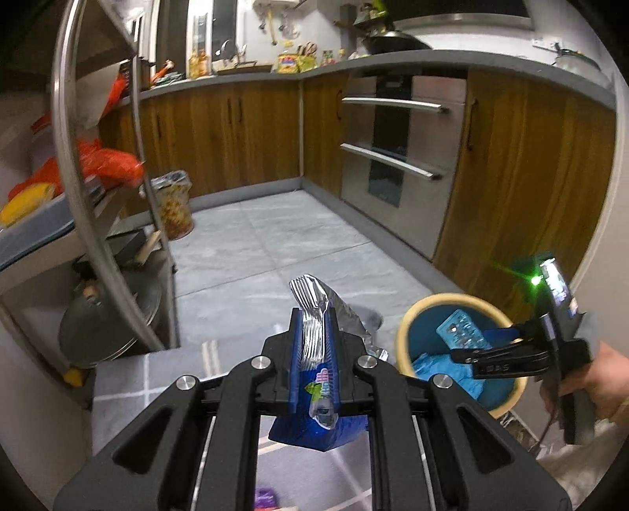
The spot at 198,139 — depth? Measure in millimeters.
Somewhere near 1115 millimeters.

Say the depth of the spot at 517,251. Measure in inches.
The spot at 517,251 sits about 18 inches away.

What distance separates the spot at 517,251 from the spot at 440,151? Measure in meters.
Somewhere around 0.36 meters.

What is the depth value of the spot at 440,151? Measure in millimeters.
591 millimeters or so.

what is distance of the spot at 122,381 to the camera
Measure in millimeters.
It's roughly 272 millimeters from the lens.

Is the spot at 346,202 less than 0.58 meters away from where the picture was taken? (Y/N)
N

